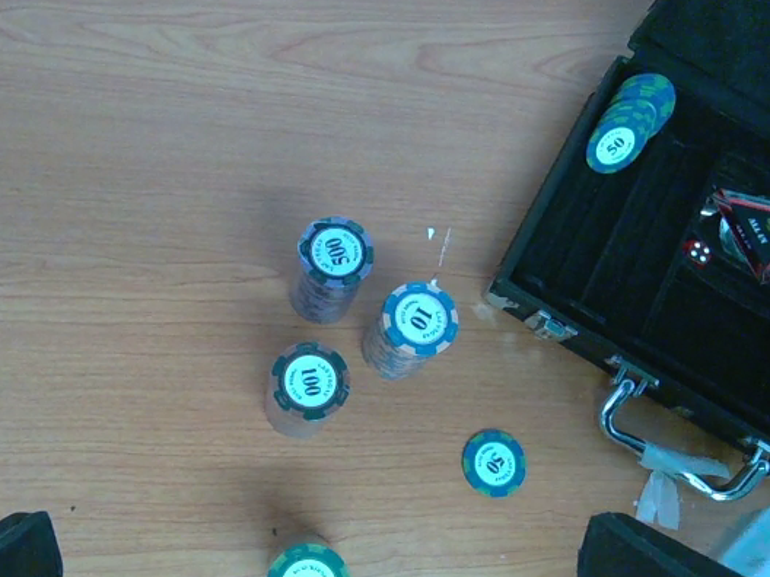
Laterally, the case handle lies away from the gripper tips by 26.5 cm right.
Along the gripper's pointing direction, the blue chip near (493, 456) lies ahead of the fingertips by 21.5 cm.
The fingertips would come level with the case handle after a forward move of 20.8 cm.
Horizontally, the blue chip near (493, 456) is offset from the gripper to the right.
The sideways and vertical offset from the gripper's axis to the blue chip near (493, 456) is 10.7 cm right and 13.8 cm down.
